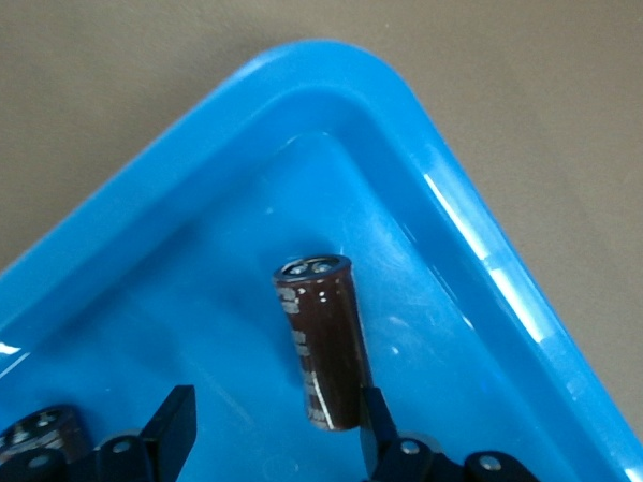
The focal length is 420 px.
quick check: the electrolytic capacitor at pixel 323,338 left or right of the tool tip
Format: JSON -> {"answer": "right"}
